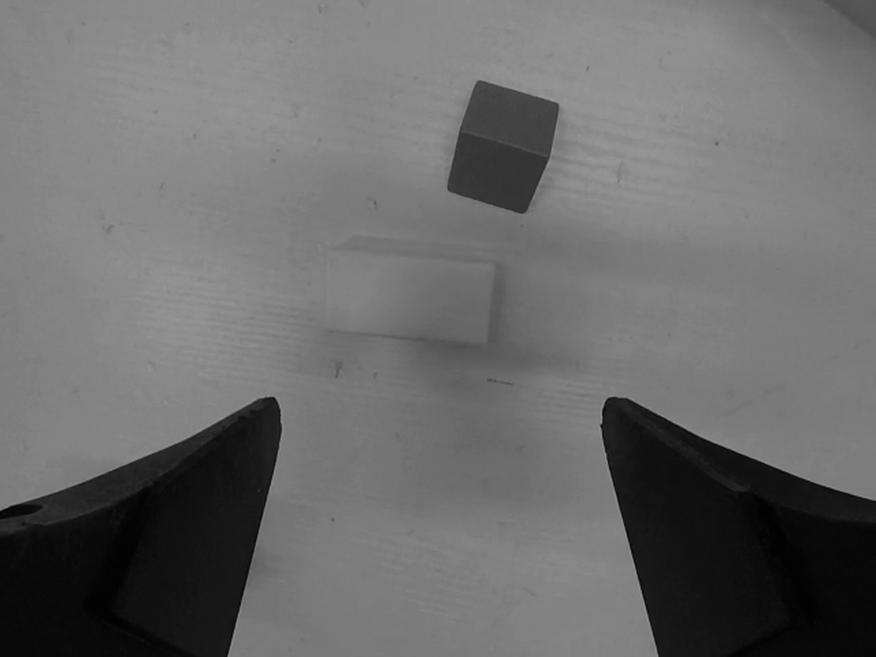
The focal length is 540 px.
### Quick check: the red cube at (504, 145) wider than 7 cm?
no

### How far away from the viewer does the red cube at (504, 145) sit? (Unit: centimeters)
16.9 cm

